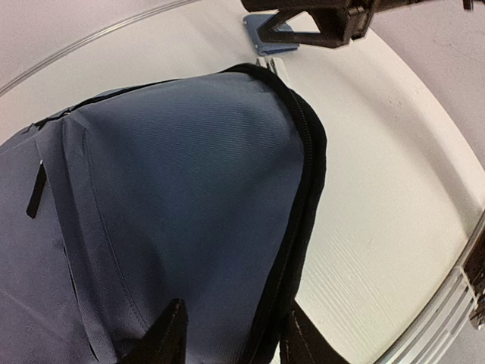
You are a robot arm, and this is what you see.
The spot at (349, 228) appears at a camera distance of 31.9 cm.
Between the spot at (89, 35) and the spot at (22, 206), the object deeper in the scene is the spot at (89, 35).
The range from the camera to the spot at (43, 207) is 17.6 cm.
